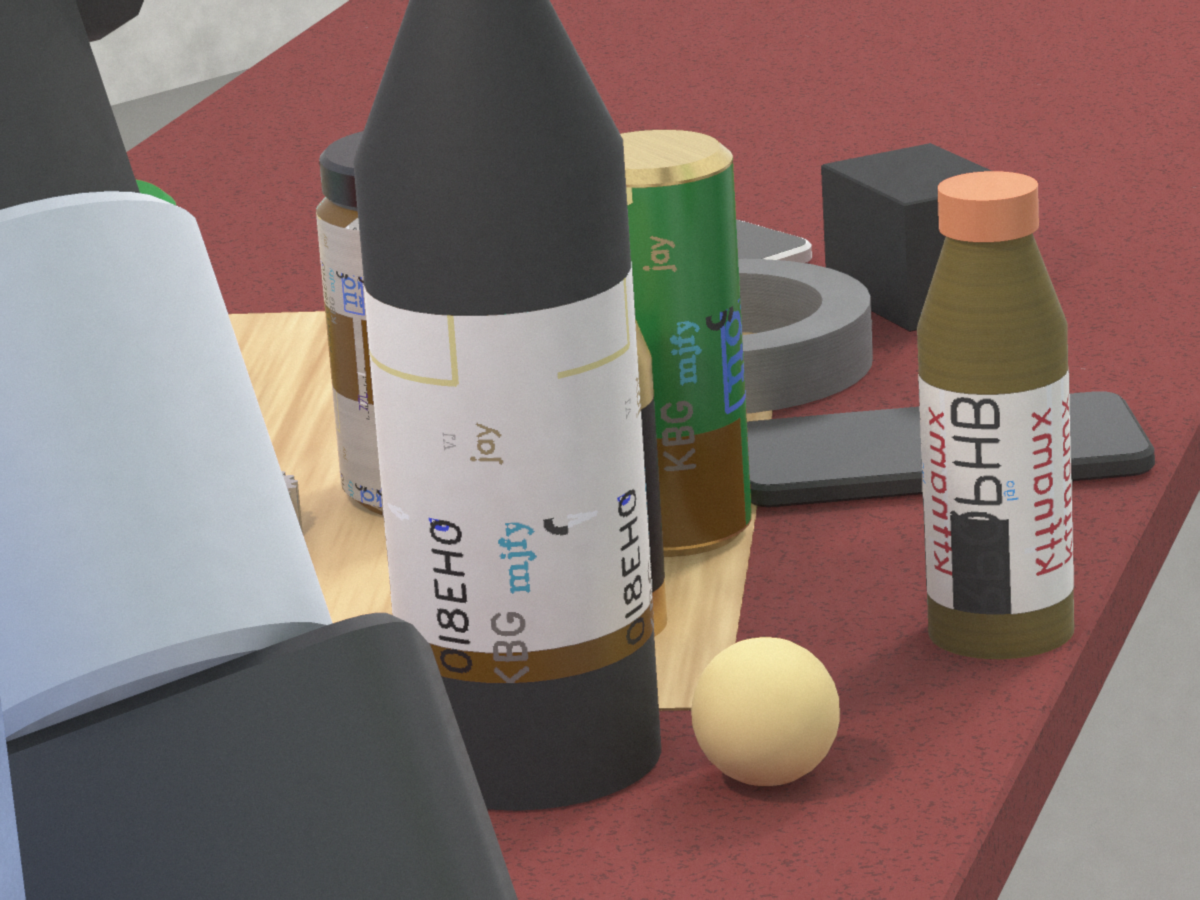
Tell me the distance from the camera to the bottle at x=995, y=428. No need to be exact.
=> 1.21 metres
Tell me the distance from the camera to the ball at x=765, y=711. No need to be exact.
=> 1.14 metres
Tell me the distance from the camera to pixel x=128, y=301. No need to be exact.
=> 0.64 metres
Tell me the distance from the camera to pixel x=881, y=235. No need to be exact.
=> 1.54 metres
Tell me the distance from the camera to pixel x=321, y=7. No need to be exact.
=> 5.62 metres
